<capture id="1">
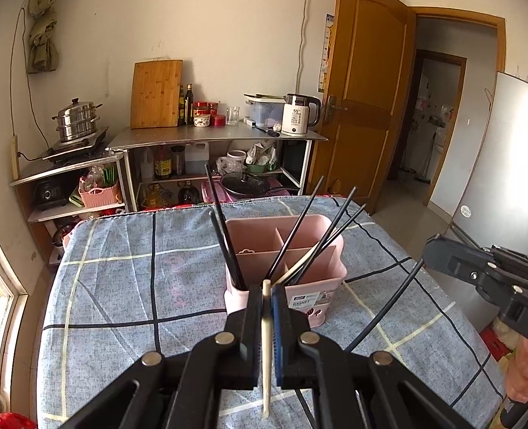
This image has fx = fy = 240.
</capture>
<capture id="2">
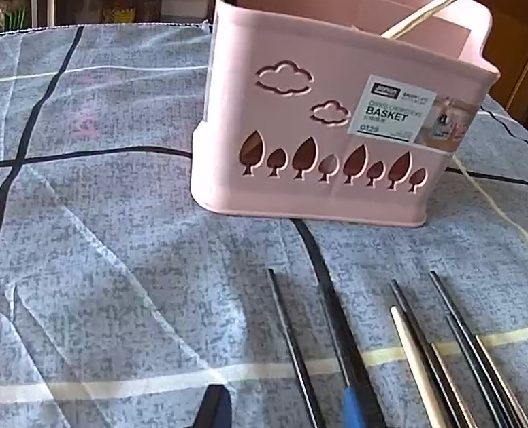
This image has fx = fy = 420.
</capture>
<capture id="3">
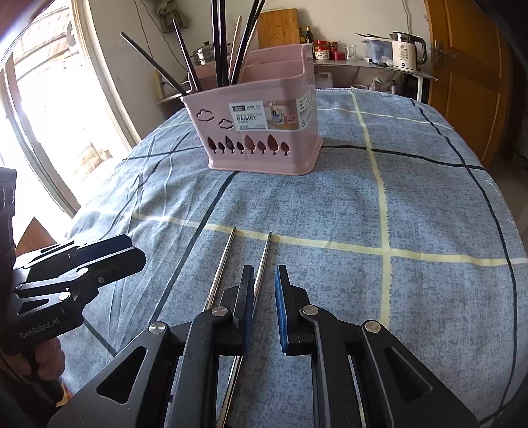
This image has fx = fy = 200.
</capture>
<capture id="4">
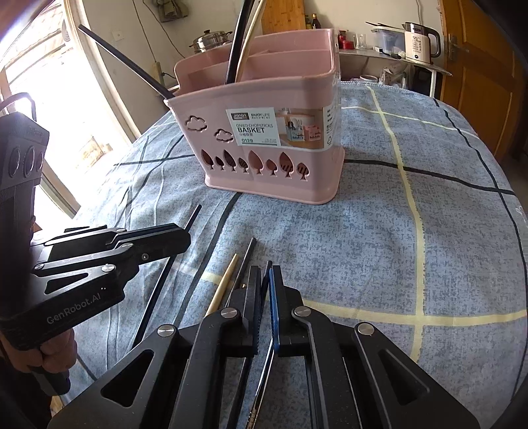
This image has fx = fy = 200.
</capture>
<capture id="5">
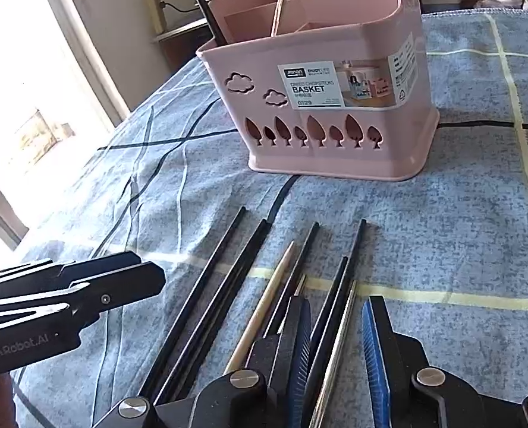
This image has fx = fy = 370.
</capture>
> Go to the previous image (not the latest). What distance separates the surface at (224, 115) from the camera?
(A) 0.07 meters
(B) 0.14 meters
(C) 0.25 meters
B
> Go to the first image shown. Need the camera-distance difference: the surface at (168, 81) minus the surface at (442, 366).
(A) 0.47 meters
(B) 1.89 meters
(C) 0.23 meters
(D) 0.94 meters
D
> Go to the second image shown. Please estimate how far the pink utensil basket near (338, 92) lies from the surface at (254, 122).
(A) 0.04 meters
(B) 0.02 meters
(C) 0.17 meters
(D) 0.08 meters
A
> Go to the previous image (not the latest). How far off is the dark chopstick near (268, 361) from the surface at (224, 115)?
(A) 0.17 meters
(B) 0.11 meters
A
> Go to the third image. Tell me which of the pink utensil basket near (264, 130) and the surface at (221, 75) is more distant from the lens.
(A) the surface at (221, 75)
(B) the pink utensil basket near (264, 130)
B
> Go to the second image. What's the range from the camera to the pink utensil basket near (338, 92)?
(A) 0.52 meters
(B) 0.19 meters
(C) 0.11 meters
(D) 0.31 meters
B
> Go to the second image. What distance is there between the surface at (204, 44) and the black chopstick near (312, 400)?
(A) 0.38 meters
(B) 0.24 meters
A
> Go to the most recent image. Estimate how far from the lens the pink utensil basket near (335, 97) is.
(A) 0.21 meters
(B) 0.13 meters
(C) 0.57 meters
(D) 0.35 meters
A
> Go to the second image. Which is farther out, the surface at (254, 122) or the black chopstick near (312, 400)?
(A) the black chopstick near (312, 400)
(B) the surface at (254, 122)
B
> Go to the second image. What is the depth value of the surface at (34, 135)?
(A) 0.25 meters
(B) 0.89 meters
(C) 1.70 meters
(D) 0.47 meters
A
